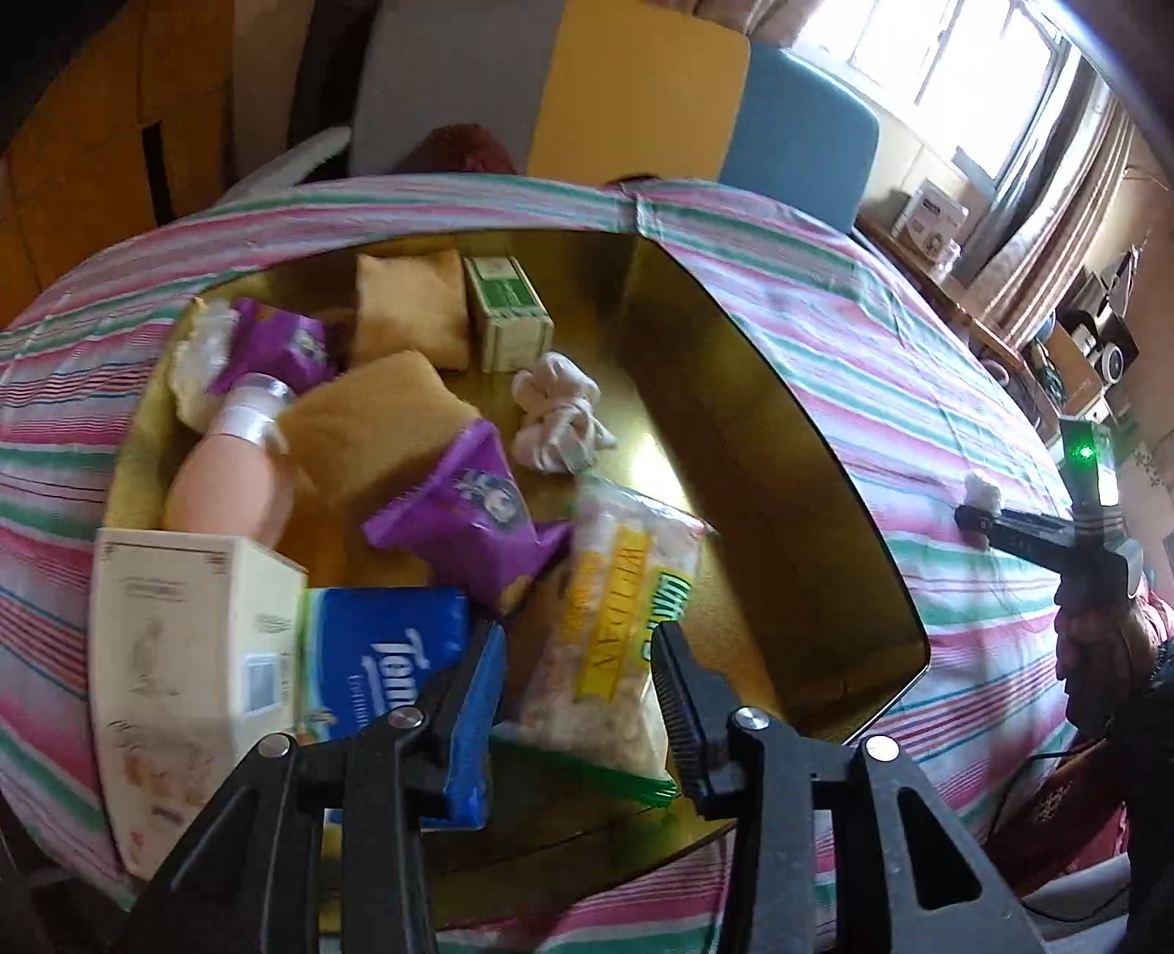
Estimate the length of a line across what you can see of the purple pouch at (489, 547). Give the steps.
Physical span: about 4.6 cm
Endpoints: (426, 479), (528, 589)
Apparent span = sqrt((528 - 426)^2 + (589 - 479)^2) = 150 px
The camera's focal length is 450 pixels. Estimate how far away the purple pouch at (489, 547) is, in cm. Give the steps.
Depth = focal length * physical span / apparent span = 450 * 4.6 / 150 = 13.8 cm
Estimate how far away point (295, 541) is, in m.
0.154
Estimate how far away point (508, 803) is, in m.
0.125
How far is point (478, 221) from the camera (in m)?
0.315
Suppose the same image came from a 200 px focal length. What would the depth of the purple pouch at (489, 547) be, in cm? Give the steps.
Depth = focal length * physical span / apparent span = 200 * 4.6 / 150 = 6.1 cm
